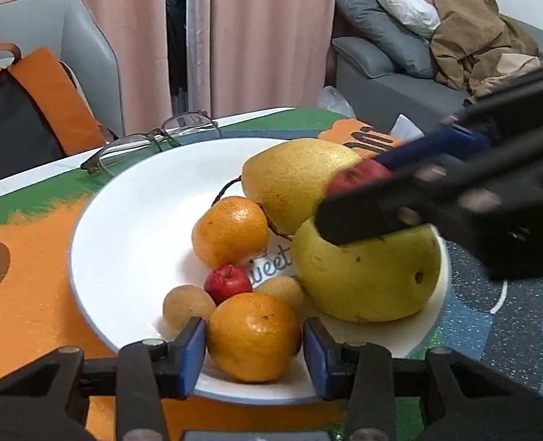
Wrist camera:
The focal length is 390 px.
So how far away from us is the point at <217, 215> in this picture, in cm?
19.8

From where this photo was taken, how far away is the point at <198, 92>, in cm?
152.6

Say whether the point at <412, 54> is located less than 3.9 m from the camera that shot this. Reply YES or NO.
YES.

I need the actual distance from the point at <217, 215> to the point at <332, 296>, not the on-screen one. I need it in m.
0.072

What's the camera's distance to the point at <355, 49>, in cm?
177.0

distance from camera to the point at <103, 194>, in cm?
21.2

